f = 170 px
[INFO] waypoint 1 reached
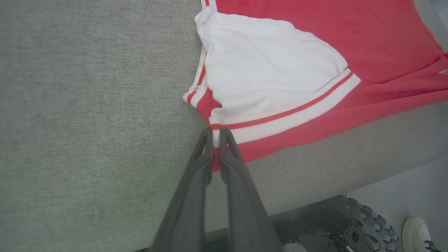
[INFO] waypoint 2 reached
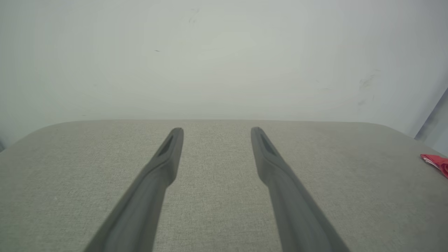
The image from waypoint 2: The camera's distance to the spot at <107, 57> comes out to 51.9 centimetres.
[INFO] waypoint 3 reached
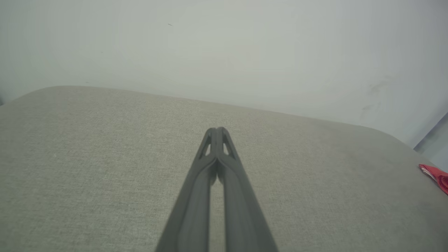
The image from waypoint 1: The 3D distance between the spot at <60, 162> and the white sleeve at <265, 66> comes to 17.0 centimetres.
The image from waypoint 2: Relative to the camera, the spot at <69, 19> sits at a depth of 45.9 centimetres.
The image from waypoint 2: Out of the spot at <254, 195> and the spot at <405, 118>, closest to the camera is the spot at <254, 195>.
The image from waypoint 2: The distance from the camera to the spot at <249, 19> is 52.8 centimetres.
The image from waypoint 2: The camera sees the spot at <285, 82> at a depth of 64.4 centimetres.
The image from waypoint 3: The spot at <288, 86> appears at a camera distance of 65.2 centimetres.
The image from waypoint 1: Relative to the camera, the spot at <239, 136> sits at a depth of 13.5 centimetres.
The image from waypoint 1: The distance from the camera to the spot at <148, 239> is 12.0 centimetres.
